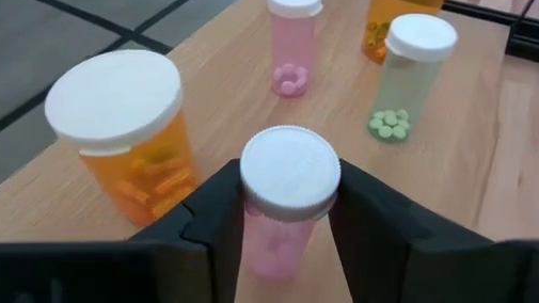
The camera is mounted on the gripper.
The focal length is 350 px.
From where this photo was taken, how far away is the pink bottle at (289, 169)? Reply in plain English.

The pink bottle at (289, 169) sits 9.1 centimetres from the camera.

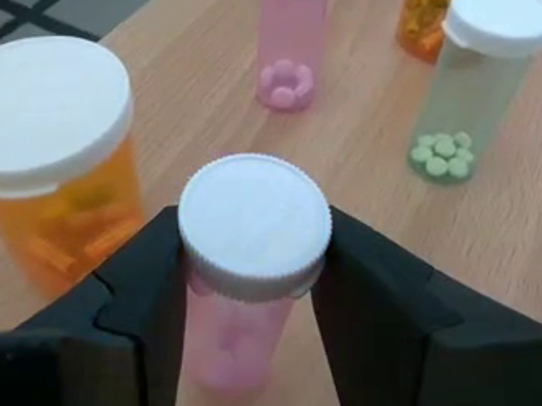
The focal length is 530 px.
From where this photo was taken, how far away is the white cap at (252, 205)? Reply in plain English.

The white cap at (252, 205) sits 9.3 centimetres from the camera.

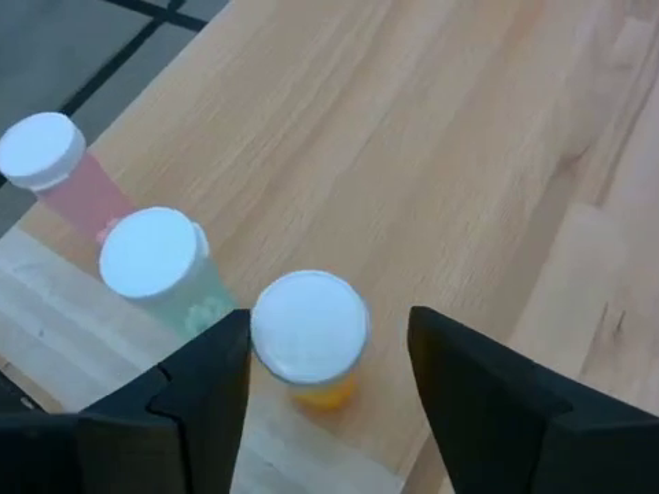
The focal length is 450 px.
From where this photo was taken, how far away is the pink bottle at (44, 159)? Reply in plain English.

The pink bottle at (44, 159) sits 13.6 centimetres from the camera.

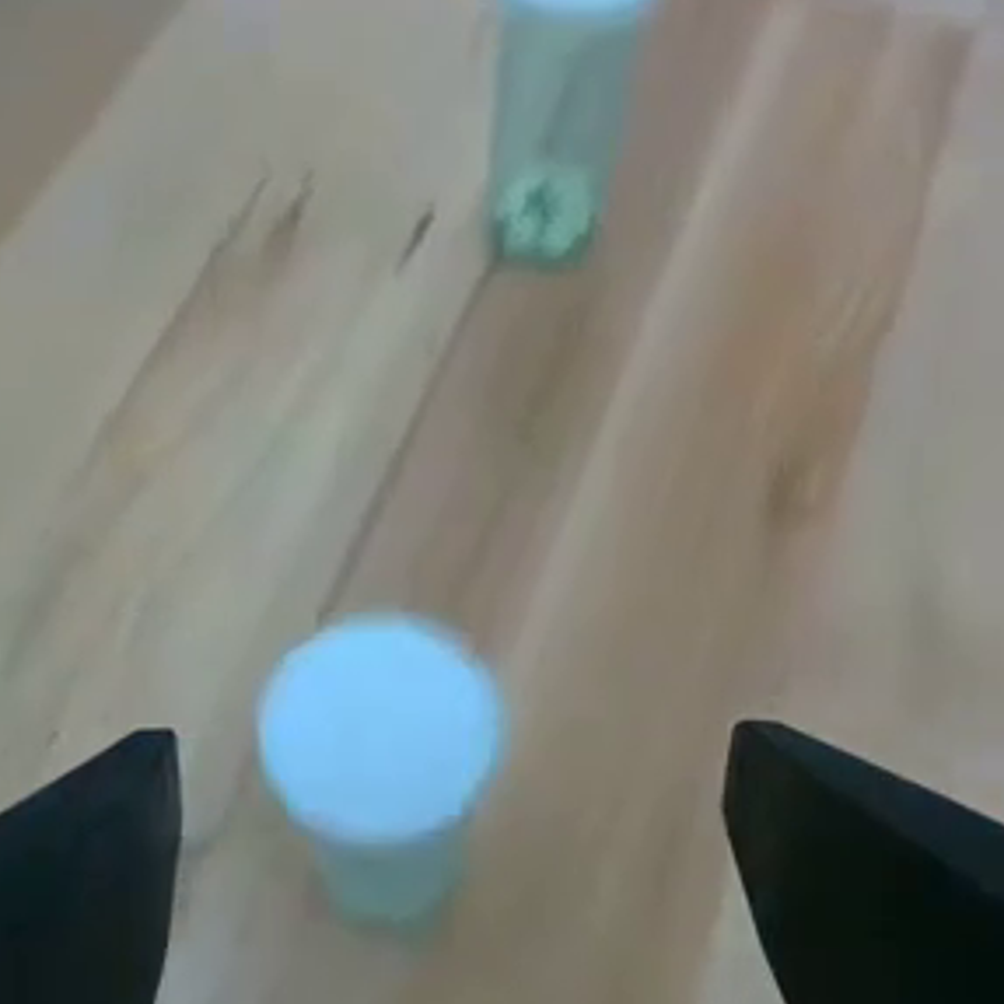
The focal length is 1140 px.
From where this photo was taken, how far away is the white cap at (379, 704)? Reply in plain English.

The white cap at (379, 704) sits 12.5 centimetres from the camera.

